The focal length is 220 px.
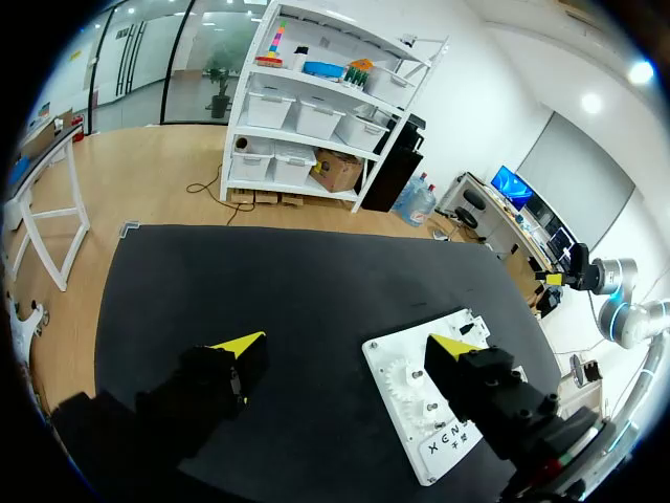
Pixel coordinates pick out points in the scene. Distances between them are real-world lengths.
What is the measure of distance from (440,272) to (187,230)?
1.747 ft

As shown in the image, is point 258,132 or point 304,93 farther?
point 304,93

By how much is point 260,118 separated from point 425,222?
187.3 centimetres

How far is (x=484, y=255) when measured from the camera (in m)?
0.736

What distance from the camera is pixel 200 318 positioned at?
213 mm

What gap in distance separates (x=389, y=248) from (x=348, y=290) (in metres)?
0.177

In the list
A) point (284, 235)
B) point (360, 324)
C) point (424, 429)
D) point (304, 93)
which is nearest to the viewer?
point (424, 429)

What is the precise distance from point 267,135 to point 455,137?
1978 mm

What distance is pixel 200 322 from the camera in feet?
0.689

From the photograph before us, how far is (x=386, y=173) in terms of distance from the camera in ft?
5.637

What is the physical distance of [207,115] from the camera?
78.84 inches

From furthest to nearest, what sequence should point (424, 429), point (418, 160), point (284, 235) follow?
point (418, 160) → point (284, 235) → point (424, 429)

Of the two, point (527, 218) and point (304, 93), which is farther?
point (527, 218)

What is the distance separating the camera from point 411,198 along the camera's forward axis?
6.502ft

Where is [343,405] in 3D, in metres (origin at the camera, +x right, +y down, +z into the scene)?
(-0.002, 0.177, 0.219)

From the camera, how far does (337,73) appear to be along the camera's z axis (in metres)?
1.029

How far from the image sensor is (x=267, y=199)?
4.796 feet

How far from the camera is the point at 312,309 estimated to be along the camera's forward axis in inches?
11.62

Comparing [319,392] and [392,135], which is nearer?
[319,392]

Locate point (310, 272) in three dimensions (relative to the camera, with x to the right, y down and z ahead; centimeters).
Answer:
(-5.4, 2.6, 33.7)

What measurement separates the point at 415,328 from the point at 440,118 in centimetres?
225.3

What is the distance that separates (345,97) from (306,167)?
70.7 cm

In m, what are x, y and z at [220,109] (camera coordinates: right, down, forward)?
(-1.593, -1.870, 2.018)
